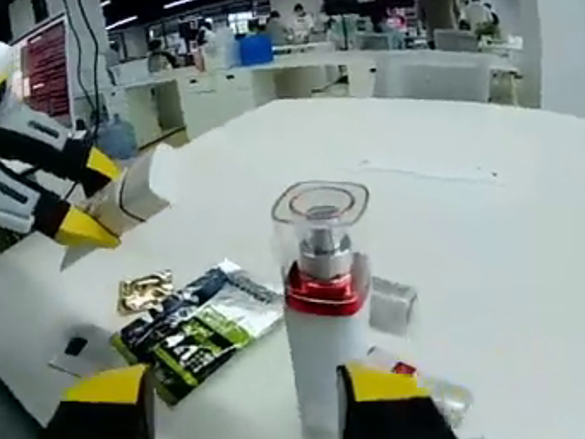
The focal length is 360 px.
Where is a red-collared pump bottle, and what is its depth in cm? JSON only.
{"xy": [318, 235], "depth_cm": 14.5}
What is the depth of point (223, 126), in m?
1.010
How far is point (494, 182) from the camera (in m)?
0.458
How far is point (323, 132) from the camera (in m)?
0.797
